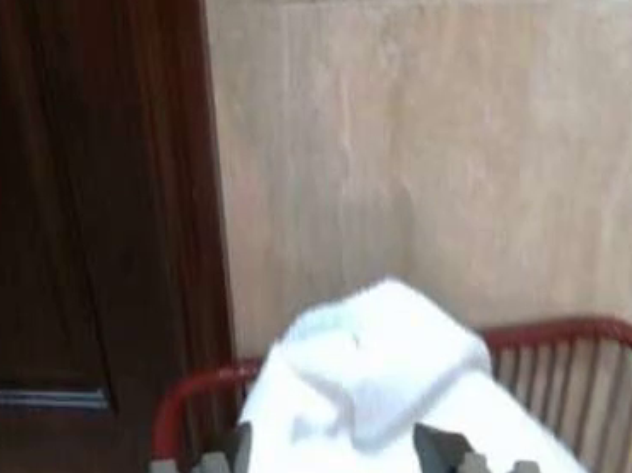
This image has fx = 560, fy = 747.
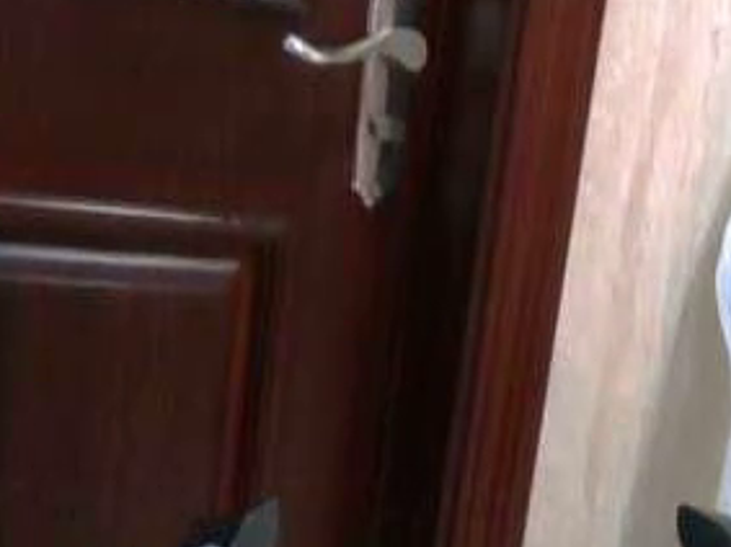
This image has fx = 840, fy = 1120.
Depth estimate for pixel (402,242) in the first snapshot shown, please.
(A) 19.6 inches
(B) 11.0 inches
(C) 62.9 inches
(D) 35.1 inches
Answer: (A) 19.6 inches
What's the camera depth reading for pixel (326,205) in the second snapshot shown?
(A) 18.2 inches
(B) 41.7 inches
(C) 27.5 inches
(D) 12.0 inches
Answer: (C) 27.5 inches
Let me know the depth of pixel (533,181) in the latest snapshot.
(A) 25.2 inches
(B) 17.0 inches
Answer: (A) 25.2 inches
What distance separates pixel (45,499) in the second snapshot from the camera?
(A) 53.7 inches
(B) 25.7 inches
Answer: (B) 25.7 inches
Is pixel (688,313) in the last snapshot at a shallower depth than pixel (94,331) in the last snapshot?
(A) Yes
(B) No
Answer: (B) No
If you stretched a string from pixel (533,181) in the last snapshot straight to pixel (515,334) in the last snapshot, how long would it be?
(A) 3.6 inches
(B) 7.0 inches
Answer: (A) 3.6 inches
